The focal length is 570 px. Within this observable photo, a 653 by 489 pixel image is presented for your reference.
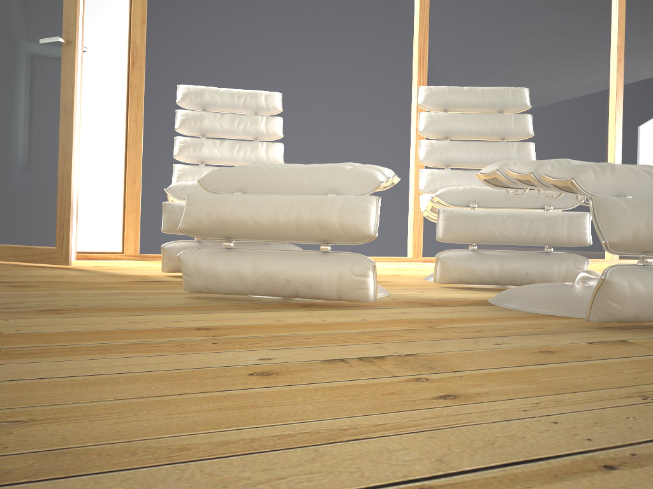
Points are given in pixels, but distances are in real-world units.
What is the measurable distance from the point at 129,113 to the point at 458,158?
185 centimetres

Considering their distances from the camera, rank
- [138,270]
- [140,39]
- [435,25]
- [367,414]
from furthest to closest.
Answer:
[435,25] → [140,39] → [138,270] → [367,414]

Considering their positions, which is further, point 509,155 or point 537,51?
point 537,51

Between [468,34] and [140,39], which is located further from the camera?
[468,34]

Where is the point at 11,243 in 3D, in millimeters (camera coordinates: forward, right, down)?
(2642, -1471, 75)

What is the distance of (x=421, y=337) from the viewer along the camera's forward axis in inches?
43.6

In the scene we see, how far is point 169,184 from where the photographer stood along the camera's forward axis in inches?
131

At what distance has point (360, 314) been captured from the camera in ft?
4.52

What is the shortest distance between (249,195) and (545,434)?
1.13 m

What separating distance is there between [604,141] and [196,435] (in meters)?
4.80

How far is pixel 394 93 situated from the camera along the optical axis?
388cm

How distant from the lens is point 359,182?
1.59 metres

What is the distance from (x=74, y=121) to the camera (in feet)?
8.18

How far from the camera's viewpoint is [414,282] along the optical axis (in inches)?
91.9

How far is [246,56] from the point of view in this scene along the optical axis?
349 centimetres

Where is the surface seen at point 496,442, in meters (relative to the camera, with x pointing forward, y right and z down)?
(0.56, 0.17, 0.21)

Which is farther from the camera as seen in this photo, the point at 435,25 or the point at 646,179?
the point at 435,25

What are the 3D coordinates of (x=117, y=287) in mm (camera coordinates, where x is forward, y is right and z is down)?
(1822, -675, 193)

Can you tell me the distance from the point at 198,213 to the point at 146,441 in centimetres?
108

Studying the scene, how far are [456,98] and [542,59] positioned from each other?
1932 mm

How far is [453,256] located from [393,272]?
762 millimetres

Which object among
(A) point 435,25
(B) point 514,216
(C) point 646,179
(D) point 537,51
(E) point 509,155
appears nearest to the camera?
(C) point 646,179

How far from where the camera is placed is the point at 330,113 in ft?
12.1
